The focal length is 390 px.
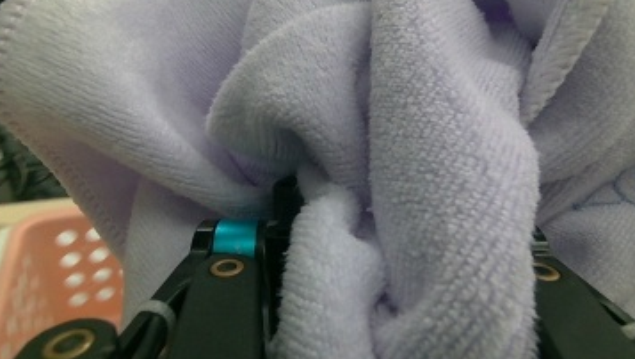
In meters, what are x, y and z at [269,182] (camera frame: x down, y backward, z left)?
(0.001, -0.098, 0.012)

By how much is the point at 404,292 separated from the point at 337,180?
2.7 cm

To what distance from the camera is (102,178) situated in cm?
10.2

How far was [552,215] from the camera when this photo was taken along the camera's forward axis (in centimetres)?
9.6

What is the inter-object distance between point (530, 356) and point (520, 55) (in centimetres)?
6.0

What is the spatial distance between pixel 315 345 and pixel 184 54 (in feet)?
0.259

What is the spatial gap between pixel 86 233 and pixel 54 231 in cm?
1.6

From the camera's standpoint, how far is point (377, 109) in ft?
0.239

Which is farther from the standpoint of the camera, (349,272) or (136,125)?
(136,125)

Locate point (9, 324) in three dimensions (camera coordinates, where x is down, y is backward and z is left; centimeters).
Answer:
(6.6, -17.5, 14.1)

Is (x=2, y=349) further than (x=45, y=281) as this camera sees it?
No

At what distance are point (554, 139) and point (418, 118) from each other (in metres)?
0.039

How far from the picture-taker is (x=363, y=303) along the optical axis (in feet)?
0.216

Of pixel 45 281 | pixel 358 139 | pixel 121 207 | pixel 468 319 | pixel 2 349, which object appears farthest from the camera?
pixel 45 281

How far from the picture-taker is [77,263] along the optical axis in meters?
0.236

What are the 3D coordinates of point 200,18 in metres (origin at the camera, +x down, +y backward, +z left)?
(-0.042, -0.101, 0.031)

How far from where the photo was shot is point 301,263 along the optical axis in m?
0.068

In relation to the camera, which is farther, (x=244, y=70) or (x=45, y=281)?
(x=45, y=281)

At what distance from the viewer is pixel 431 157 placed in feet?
0.215

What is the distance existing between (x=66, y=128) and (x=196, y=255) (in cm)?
4.1

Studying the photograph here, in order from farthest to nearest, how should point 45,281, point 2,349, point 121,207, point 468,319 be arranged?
1. point 45,281
2. point 2,349
3. point 121,207
4. point 468,319

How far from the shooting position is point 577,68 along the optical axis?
0.081 m

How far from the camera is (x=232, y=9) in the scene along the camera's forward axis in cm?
10.2
